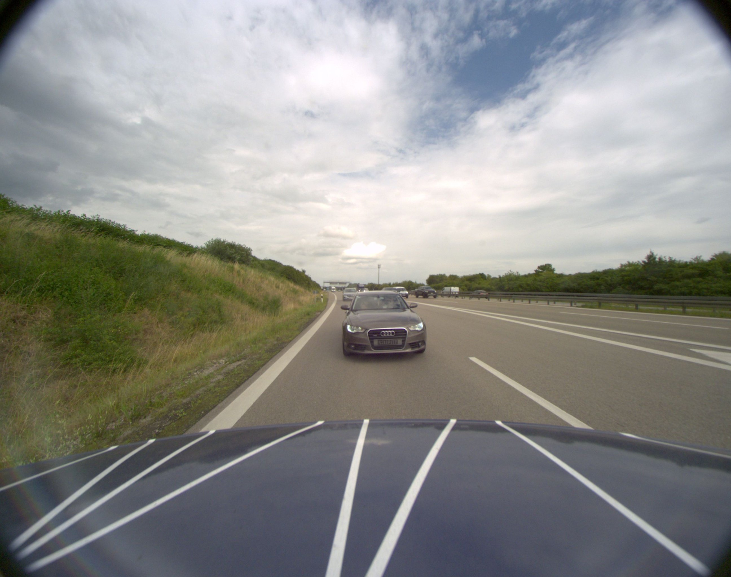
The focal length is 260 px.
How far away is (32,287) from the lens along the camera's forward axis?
6564 mm

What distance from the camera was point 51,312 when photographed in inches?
256

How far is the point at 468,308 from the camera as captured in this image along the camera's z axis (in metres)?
19.0

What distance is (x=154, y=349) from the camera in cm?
756

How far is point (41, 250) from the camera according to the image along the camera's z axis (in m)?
8.26

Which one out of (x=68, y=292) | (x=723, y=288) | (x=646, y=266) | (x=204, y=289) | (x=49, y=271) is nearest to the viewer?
(x=68, y=292)

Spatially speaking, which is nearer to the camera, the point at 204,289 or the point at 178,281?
the point at 178,281

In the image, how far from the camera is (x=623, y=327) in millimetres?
9498

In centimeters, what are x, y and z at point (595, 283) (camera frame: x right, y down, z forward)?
(3142, -112, 3523)

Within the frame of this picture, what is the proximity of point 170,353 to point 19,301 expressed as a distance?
327 cm

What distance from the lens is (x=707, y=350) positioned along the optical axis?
19.7 feet

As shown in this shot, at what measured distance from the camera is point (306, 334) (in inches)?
377

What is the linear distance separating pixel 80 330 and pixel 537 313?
62.3ft

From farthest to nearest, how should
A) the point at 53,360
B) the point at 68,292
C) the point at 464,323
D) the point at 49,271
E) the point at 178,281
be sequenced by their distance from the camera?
the point at 178,281 > the point at 464,323 > the point at 49,271 > the point at 68,292 > the point at 53,360

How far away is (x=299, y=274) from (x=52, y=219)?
44621mm

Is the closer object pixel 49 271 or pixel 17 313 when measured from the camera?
pixel 17 313

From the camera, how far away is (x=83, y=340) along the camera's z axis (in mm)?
5710

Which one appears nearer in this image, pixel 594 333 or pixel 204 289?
pixel 594 333

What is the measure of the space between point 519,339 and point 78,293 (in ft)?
41.7

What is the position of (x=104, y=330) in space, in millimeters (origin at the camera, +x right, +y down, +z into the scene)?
(-6223, 918, 6095)

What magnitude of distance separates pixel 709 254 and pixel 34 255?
227 feet

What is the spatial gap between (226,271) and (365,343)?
65.0ft

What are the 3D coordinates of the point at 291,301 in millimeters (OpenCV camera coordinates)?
(-7868, 1061, 26668)
